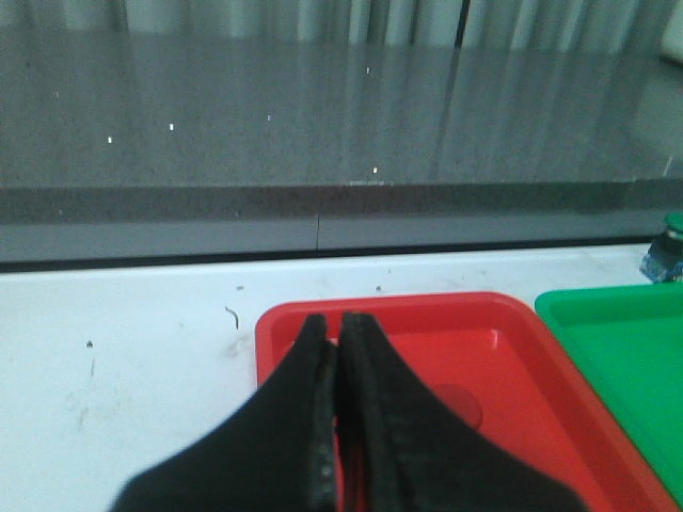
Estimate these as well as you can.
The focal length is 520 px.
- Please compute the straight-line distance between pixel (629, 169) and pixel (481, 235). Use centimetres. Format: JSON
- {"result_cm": 20.5}
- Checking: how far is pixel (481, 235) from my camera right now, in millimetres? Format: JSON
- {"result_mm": 637}
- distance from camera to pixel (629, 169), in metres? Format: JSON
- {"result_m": 0.655}
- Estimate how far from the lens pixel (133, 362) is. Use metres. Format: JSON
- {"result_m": 0.451}
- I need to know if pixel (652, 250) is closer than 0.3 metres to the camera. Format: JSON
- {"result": false}
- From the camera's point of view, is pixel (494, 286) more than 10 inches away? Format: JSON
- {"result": true}
